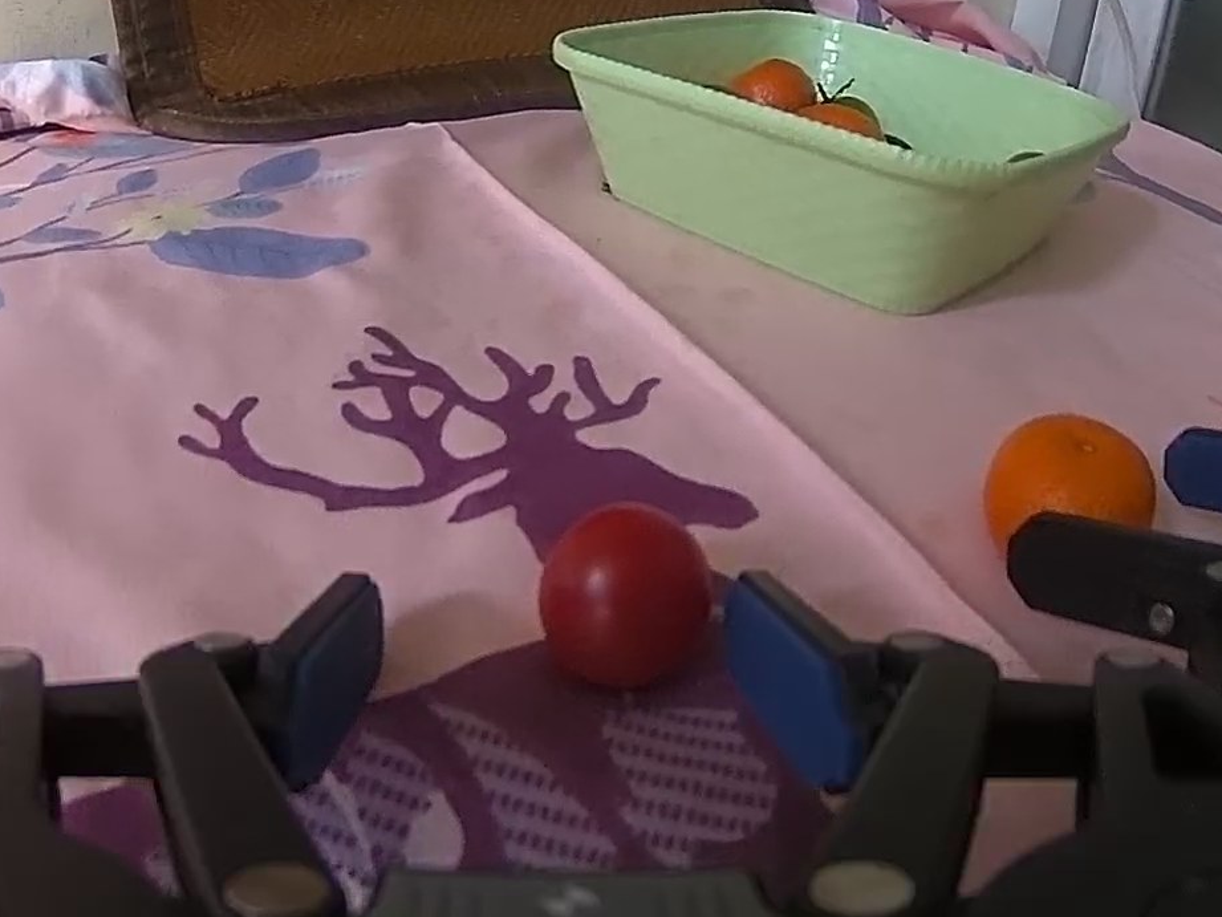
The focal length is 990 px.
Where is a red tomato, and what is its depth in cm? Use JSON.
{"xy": [628, 587], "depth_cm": 14.5}
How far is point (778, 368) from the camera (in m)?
0.25
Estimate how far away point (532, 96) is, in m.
0.44
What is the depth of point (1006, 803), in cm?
13.7
